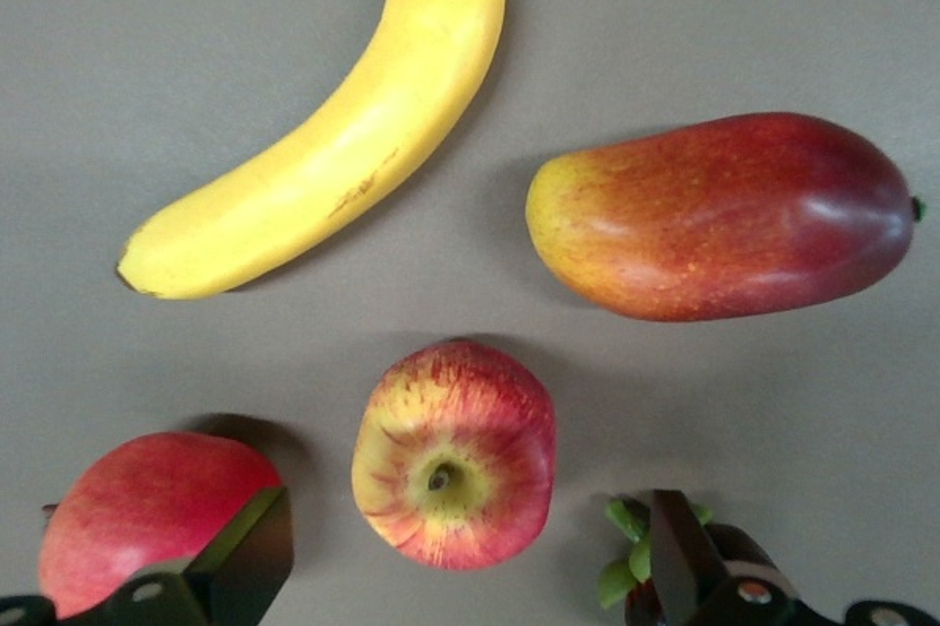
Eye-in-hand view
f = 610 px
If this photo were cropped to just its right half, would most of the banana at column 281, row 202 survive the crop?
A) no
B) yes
A) no
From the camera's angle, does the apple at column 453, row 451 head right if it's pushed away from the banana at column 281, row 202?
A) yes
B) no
A) yes
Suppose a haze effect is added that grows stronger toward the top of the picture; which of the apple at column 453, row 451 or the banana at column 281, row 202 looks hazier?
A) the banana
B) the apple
A) the banana
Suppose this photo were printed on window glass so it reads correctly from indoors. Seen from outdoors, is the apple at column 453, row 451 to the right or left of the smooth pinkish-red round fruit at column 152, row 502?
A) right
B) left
B) left
